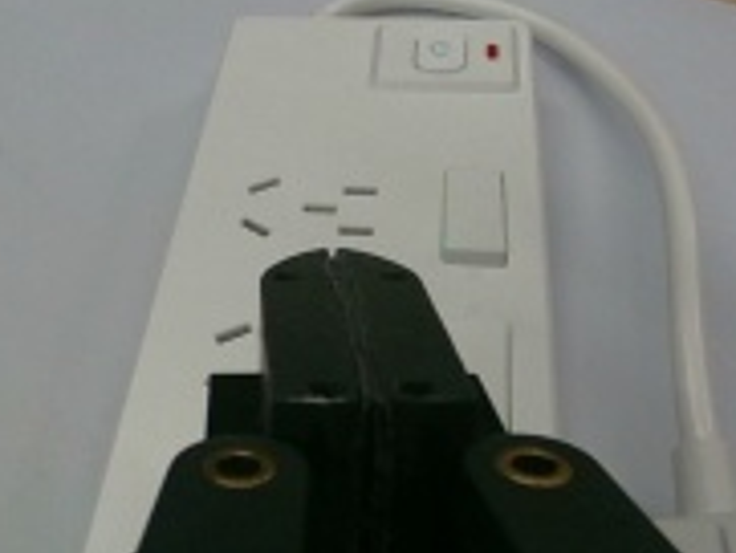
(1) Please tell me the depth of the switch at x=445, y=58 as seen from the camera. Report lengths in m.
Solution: 0.241 m.
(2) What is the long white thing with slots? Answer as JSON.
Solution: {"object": "power strip"}
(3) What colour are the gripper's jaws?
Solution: Black
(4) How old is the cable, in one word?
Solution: Unknown
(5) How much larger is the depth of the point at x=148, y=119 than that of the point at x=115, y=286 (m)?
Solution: 0.041 m.
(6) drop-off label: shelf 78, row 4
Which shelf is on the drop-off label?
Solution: Shelf 78
